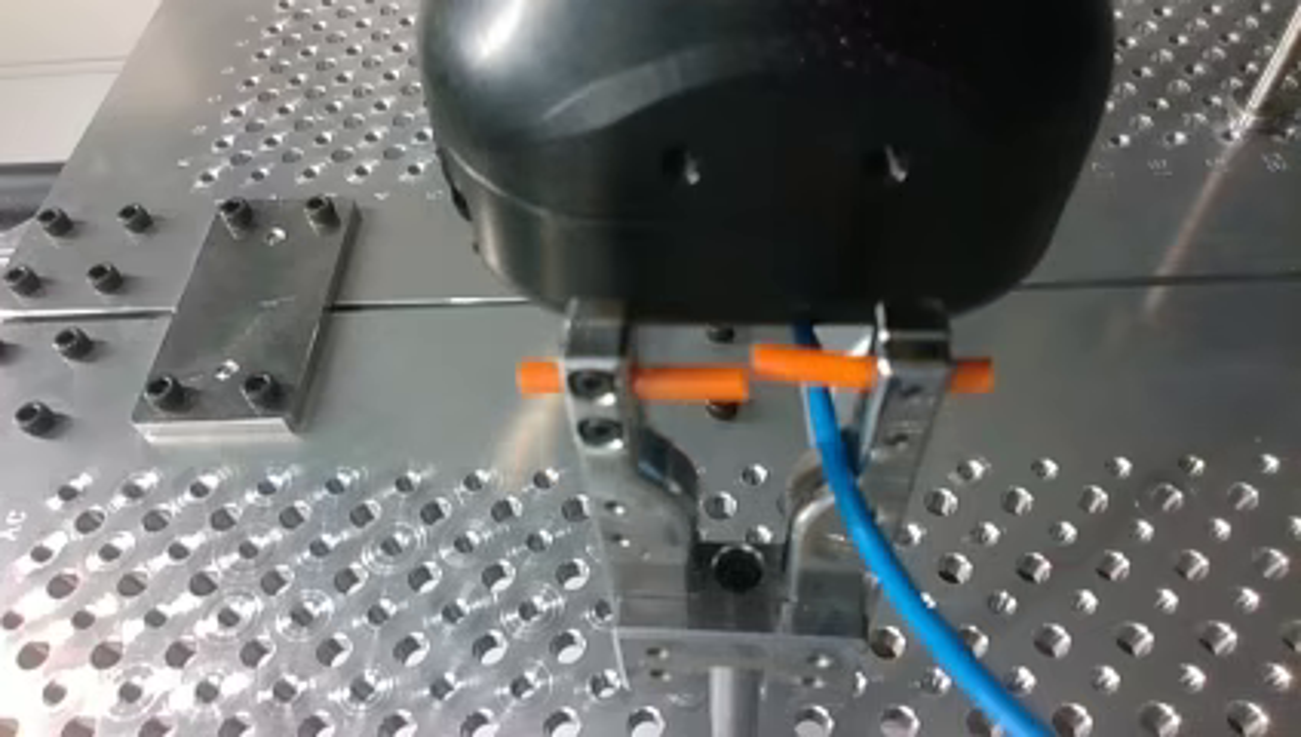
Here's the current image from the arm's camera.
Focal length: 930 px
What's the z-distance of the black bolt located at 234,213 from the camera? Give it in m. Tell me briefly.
0.328 m.
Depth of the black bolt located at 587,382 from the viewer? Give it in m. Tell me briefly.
About 0.080 m.
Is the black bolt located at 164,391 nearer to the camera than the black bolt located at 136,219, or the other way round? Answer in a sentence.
The closer one is the black bolt located at 164,391.
